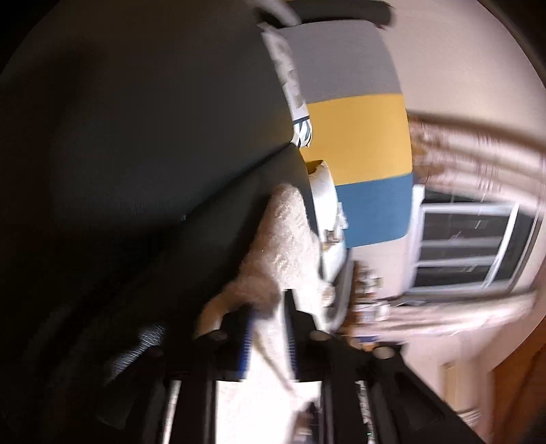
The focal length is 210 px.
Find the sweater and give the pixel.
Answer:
[287,239]

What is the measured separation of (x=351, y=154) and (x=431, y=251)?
112.7cm

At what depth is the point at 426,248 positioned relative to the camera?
1.271 metres

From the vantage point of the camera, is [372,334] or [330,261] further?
[372,334]

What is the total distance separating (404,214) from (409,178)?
20.0 cm

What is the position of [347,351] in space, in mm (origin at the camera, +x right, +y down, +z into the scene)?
(29, 41, 65)

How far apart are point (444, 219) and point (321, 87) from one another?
123.4cm

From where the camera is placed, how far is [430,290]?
1447 mm

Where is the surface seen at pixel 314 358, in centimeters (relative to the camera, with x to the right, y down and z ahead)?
(1.8, 4.6, 7.1)

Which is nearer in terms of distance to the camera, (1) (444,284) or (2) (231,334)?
(2) (231,334)

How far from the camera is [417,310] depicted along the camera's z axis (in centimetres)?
136.0

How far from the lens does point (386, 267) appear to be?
140.2 cm

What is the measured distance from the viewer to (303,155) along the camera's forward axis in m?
0.844

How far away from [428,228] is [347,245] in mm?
750

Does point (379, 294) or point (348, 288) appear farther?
point (379, 294)

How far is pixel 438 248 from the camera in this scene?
4.040ft

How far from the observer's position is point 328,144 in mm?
796

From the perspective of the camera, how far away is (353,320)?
44.25 inches

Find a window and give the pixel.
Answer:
(471, 246)
